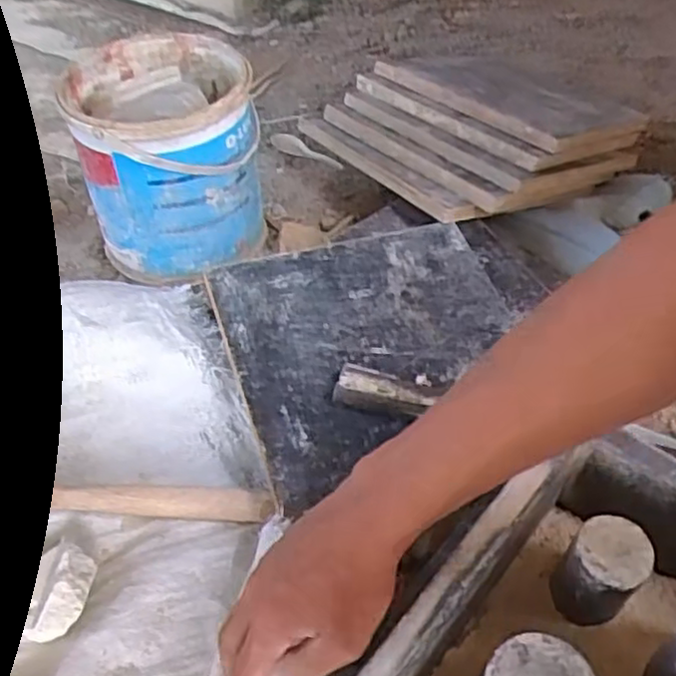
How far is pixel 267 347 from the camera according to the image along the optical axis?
588mm

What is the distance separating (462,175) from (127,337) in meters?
0.359

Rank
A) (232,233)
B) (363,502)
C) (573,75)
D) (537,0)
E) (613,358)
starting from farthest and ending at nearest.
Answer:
(537,0) > (573,75) > (232,233) > (363,502) > (613,358)

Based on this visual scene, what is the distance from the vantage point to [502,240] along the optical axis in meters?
0.719

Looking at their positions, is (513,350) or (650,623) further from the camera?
(650,623)

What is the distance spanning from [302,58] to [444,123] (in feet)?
1.220

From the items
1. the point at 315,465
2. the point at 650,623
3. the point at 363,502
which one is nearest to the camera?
the point at 363,502

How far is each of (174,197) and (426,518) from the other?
40.1 centimetres

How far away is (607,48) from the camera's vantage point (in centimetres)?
109.7

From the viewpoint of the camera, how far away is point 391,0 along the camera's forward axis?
3.822ft

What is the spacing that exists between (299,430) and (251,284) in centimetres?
14.6

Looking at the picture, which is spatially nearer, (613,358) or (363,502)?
(613,358)

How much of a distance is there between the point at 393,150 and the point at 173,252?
0.833 ft

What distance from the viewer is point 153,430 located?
623mm

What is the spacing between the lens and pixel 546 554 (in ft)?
1.606

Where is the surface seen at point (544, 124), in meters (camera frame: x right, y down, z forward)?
(0.216, -0.223, 0.751)

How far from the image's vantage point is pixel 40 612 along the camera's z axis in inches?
19.09

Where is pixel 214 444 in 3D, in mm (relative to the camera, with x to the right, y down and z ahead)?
(-104, 90, 610)

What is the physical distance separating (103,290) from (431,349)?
30.4 centimetres

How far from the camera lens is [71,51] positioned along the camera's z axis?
109.5 centimetres

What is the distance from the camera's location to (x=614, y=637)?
45.2 centimetres

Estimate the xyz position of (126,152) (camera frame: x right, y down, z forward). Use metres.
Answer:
(-0.179, -0.157, 0.607)

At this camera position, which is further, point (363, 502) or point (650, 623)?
point (650, 623)
